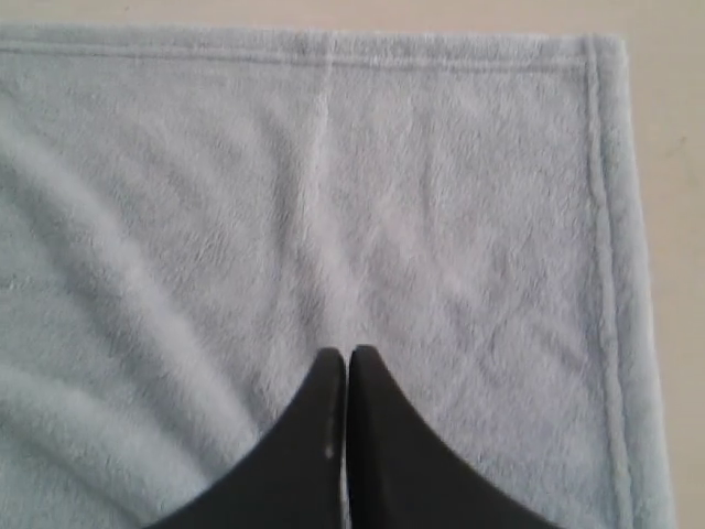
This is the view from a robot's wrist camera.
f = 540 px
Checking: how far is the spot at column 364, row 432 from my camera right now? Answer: I'd say 0.09 m.
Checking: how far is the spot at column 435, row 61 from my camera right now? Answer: I'd say 0.30 m.
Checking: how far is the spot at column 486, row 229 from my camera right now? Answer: I'd say 0.26 m.
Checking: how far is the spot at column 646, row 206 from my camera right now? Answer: I'd say 0.26 m.
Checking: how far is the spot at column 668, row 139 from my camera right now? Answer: I'd say 0.27 m.
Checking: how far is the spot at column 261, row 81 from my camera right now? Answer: I'd say 0.30 m.
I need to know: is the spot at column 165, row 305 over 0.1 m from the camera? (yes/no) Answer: yes
